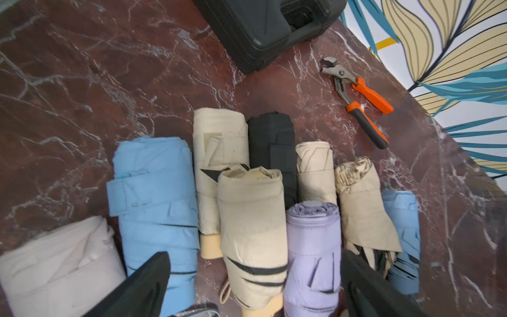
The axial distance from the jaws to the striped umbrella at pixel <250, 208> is 5.5 centimeters.
